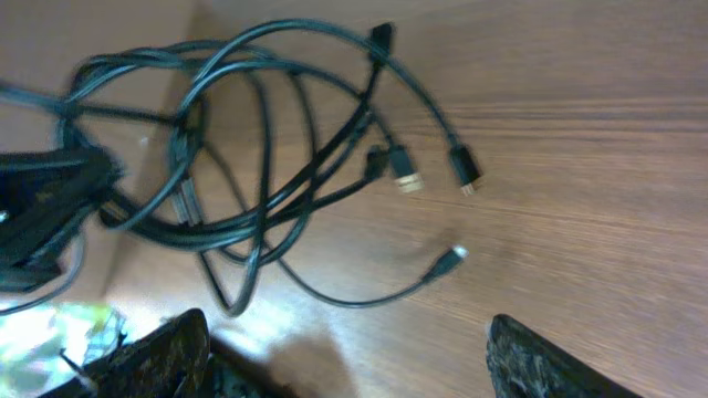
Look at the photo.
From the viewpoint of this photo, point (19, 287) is 22.1 centimeters away.
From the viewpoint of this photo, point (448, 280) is 33.8 centimeters away.
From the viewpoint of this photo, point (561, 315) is 27.5 centimeters away.
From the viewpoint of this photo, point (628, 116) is 28.1 centimeters away.
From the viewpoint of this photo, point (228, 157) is 64.3 centimeters away.
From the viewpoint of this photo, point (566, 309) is 27.4 centimeters away.
